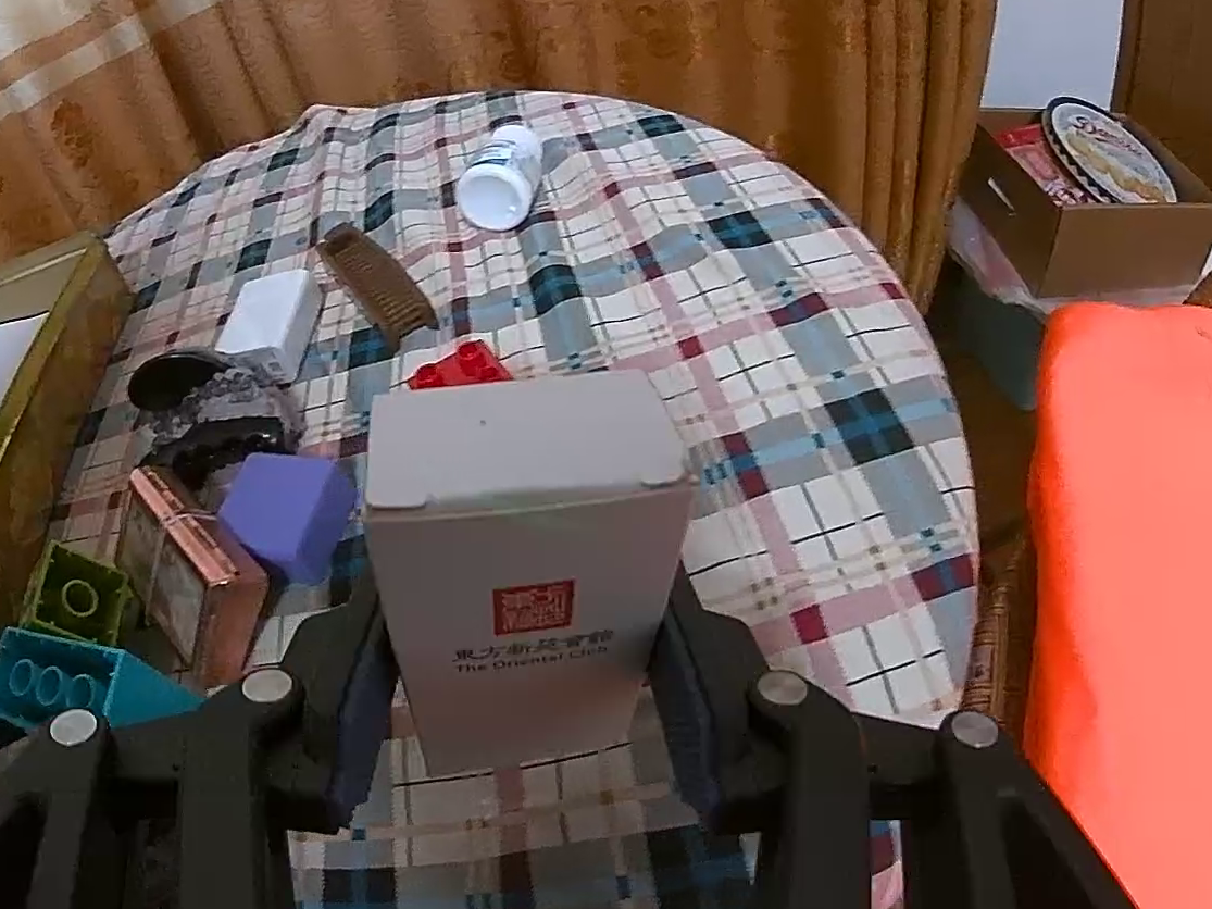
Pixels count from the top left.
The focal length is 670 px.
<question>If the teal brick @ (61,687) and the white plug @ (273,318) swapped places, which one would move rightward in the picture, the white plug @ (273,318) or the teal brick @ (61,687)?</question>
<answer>the teal brick</answer>
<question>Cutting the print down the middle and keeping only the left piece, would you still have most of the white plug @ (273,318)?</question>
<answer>yes</answer>
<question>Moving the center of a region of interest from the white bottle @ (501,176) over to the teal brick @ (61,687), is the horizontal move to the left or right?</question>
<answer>left</answer>
